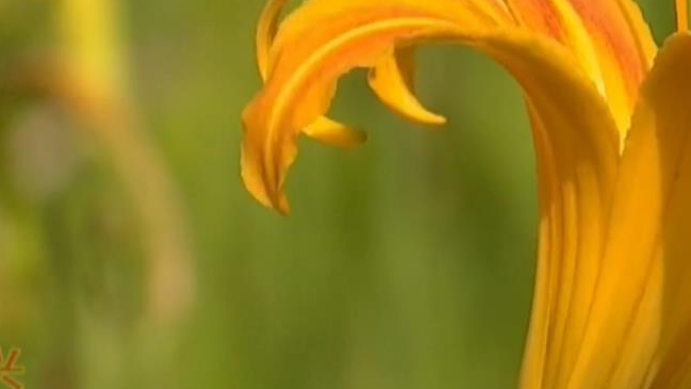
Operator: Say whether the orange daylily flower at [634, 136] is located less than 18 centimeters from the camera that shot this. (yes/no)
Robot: no
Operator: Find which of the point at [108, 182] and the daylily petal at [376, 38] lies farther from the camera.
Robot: The farther one is the point at [108, 182].
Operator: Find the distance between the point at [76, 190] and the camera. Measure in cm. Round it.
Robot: I'd say 52 centimeters.
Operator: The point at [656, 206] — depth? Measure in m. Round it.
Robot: Depth: 0.36 meters.
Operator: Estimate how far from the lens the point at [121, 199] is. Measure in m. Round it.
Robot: 0.52 meters.
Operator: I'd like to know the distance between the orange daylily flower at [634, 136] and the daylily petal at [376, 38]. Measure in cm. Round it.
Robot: 3 centimeters
